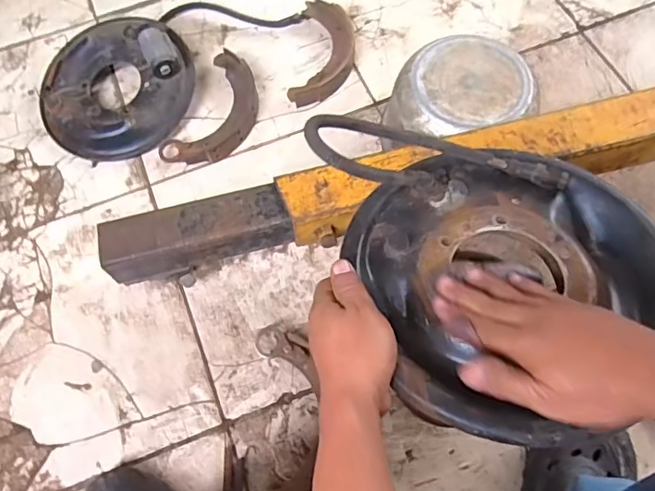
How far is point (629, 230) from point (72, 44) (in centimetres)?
89.1

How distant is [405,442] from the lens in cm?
67.0

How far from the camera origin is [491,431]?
0.36 metres

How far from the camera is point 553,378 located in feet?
1.11

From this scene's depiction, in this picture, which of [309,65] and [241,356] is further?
[309,65]

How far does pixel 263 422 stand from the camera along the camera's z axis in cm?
68.3

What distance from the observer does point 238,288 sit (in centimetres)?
76.0

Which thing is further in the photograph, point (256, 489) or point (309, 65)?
point (309, 65)

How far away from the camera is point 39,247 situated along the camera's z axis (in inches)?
31.06

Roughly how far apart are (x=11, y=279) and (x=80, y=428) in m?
0.26

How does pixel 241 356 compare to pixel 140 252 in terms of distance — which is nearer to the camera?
pixel 140 252

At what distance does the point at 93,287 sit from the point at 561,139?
0.68 meters

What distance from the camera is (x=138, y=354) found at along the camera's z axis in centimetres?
72.4

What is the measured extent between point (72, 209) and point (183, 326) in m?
0.28

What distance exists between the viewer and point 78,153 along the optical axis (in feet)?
2.79

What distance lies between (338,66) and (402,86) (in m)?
0.17

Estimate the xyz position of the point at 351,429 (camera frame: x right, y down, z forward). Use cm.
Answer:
(1.5, 11.7, 32.7)

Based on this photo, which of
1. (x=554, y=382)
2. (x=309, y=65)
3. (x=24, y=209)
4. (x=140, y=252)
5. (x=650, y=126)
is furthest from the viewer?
(x=309, y=65)

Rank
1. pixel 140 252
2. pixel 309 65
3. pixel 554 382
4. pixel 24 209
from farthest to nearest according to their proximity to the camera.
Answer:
pixel 309 65
pixel 24 209
pixel 140 252
pixel 554 382

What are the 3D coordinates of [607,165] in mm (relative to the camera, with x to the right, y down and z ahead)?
(363, -103, 697)

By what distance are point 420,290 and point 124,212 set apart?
0.56m

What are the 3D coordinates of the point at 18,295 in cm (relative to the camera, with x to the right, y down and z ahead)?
(-46.7, 7.6, 76.0)

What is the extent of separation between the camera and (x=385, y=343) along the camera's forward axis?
0.38m
